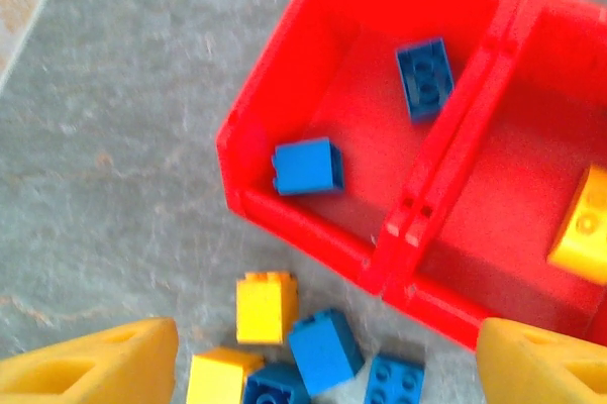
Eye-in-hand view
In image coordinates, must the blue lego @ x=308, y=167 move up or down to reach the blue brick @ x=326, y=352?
Down
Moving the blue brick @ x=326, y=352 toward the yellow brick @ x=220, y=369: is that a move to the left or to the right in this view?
Left
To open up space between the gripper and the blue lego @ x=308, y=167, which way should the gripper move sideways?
Right
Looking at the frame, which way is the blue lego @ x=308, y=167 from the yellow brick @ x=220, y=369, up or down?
Up
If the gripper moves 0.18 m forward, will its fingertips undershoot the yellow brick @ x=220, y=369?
Nope
